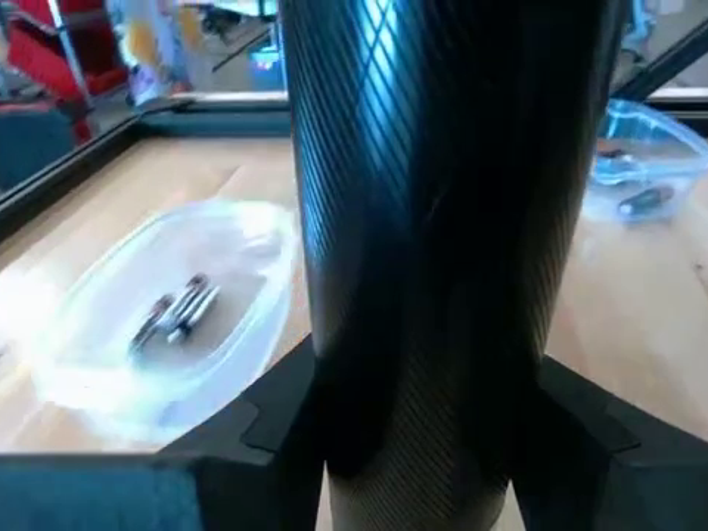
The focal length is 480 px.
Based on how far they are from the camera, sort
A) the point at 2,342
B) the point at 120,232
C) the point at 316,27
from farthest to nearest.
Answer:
the point at 120,232, the point at 2,342, the point at 316,27

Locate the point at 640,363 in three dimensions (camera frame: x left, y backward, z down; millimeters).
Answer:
(-149, -242, 51)

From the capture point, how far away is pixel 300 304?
300 millimetres

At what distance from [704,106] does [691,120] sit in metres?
0.062

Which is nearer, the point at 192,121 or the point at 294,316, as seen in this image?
the point at 294,316

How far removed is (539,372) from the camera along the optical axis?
7.9 cm

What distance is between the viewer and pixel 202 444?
59 millimetres

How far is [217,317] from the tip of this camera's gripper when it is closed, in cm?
20.7

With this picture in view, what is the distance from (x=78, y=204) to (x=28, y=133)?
223.3cm

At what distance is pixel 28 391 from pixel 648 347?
33.1 centimetres

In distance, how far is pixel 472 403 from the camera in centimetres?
7.1

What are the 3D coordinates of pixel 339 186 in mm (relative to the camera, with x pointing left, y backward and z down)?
(2, -60, -10)

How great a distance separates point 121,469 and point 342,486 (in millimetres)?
59

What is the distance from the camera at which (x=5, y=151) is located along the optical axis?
2270 millimetres

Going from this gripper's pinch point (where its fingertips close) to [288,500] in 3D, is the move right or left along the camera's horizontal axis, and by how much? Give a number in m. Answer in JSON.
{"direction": "left", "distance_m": 0.021}

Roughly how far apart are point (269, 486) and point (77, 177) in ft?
1.661

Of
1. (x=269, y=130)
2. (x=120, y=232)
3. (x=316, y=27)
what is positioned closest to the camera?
(x=316, y=27)

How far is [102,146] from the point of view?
511mm

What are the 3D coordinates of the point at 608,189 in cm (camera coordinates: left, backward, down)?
(-18.9, -34.9, -5.7)

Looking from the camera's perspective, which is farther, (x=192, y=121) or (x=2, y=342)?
(x=192, y=121)

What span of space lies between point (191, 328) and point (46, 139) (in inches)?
95.29

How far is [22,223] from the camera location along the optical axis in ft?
1.326

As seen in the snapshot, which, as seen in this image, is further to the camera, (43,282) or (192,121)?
(192,121)

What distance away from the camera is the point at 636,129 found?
16.73 inches

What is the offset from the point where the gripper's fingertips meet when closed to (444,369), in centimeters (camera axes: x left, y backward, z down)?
(0.0, 4.2, -0.5)

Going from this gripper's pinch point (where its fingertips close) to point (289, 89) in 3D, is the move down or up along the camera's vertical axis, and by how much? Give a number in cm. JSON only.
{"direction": "up", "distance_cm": 4.3}

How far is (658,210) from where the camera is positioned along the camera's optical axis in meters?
0.346
